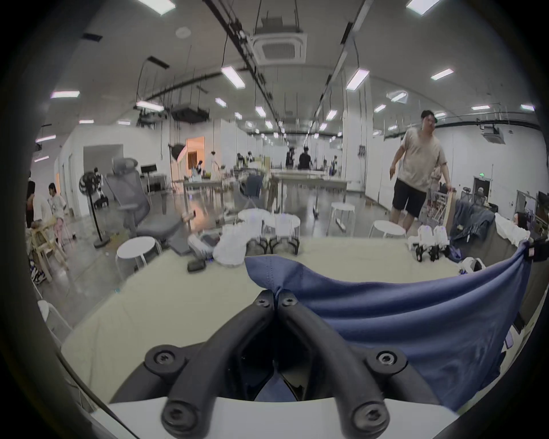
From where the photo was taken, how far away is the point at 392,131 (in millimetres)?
5560

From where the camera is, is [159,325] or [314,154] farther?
[314,154]

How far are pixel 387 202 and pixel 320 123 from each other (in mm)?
5169

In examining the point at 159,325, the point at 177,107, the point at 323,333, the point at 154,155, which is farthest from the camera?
the point at 154,155

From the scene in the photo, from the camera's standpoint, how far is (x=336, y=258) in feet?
2.502

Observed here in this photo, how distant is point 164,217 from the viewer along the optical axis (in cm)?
147.7

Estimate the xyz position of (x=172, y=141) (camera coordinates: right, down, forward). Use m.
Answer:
(-4.617, -3.554, 5.840)

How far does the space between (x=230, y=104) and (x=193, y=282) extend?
768.3 cm

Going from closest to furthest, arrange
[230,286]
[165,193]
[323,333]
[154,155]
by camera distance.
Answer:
[323,333]
[230,286]
[165,193]
[154,155]

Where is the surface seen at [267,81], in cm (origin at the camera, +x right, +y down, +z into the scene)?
(-30.2, -587.3, 525.8)

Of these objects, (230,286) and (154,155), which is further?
(154,155)

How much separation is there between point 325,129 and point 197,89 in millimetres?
5913

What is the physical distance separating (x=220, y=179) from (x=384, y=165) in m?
4.079

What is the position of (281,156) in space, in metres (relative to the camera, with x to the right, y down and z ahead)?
(0.290, -2.886, 7.061)

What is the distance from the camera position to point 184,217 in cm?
271.3

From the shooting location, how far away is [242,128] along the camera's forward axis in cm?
676.5

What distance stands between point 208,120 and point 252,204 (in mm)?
5990

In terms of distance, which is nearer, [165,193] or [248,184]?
[165,193]

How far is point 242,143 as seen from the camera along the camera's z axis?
6866 mm

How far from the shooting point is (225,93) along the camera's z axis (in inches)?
206.32

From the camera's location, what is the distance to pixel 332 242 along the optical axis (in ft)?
3.055

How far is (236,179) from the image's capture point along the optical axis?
2.331 m

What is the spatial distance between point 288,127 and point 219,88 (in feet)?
11.986
